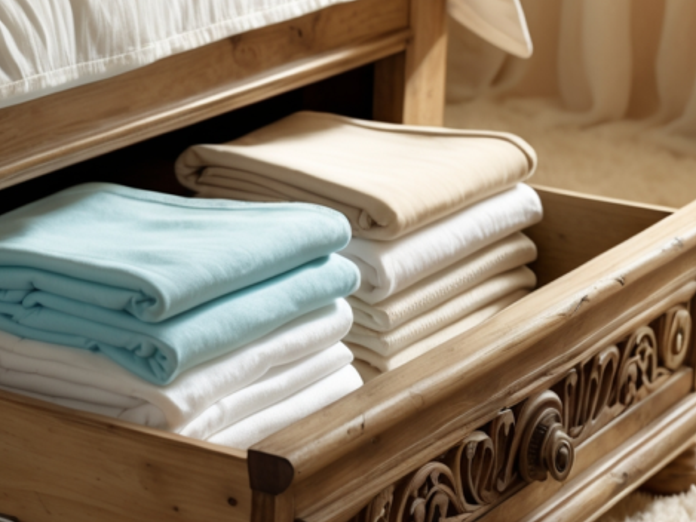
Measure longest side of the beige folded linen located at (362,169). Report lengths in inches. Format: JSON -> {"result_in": 14.7}
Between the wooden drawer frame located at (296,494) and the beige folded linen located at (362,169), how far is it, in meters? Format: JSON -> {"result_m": 0.621}
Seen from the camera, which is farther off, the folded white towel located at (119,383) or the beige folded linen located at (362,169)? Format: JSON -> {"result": "beige folded linen"}
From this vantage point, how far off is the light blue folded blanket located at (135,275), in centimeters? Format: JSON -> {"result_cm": 213.6}
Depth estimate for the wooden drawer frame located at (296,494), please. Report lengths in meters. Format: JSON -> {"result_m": 2.019}
